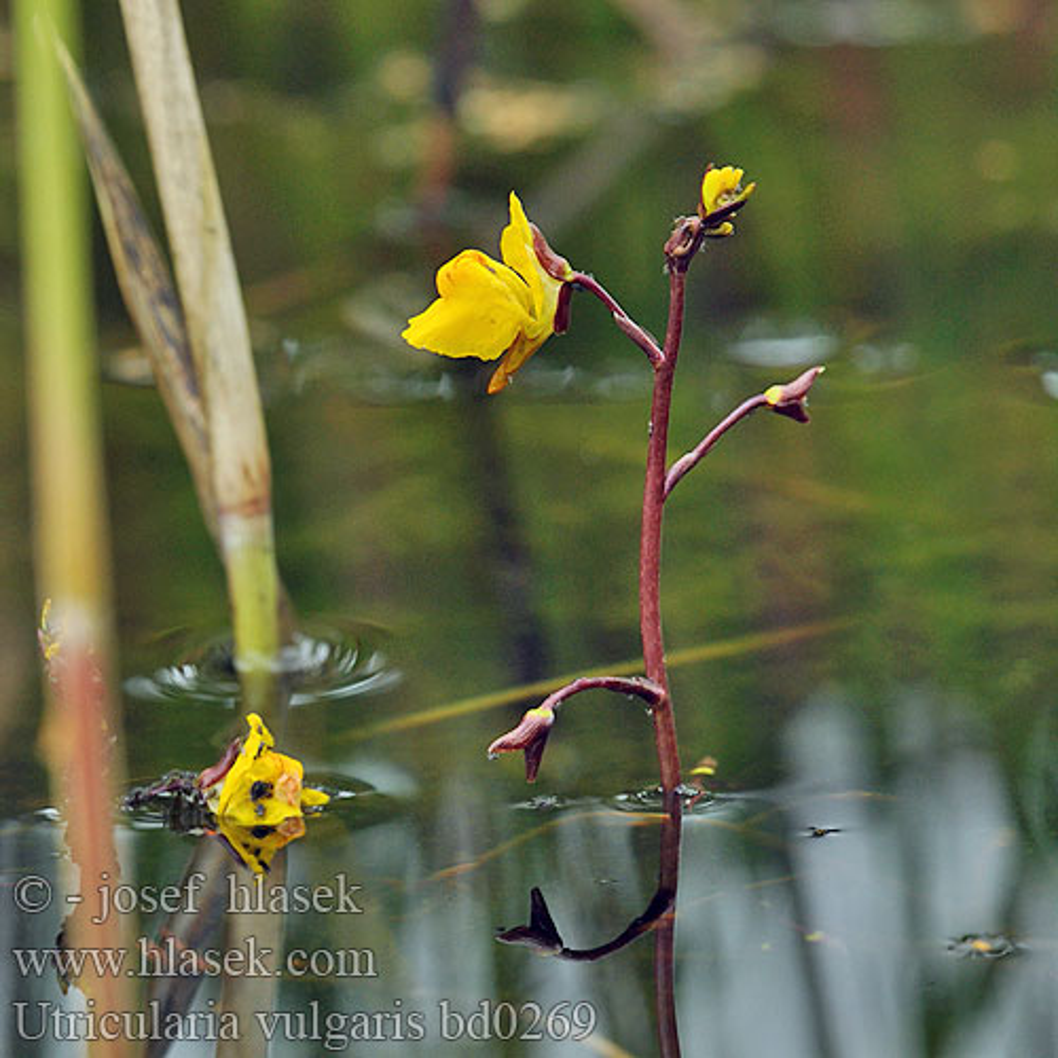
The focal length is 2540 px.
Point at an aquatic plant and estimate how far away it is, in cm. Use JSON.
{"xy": [540, 314], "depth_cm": 31.8}
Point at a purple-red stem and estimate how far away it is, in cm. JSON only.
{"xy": [657, 536], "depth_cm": 33.2}
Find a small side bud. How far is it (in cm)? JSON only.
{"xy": [527, 739], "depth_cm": 31.6}
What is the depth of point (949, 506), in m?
0.436
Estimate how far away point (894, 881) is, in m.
0.320
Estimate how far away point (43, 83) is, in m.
0.229
